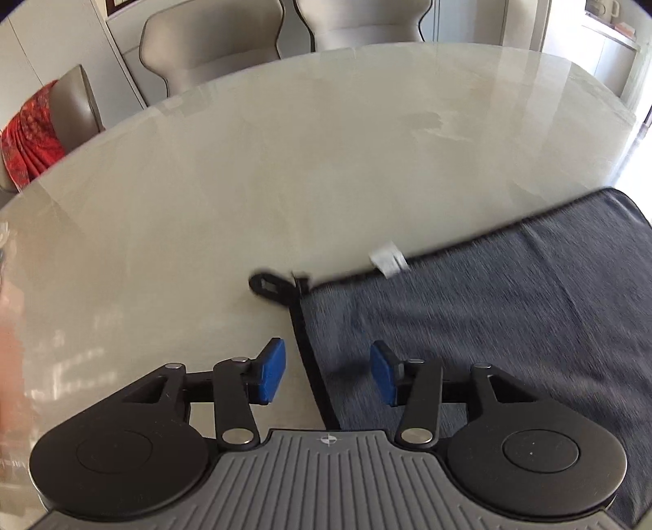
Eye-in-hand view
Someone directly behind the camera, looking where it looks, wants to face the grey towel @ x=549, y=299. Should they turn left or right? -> Right
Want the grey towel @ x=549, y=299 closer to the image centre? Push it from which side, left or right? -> Right
